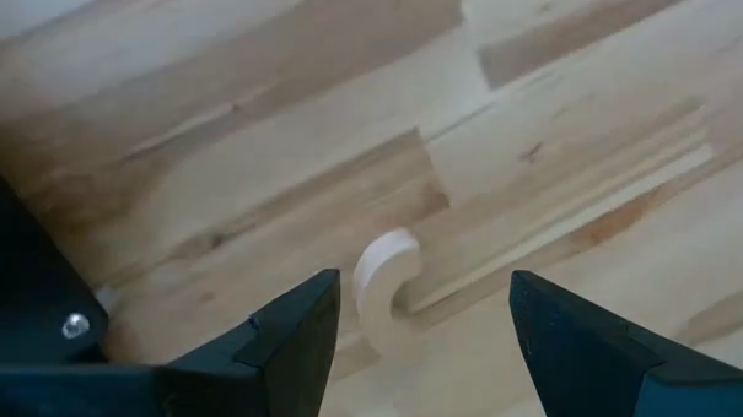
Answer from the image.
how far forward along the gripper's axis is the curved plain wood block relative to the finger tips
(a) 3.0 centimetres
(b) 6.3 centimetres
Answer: (b) 6.3 centimetres
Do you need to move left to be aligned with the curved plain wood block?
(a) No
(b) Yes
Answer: (b) Yes
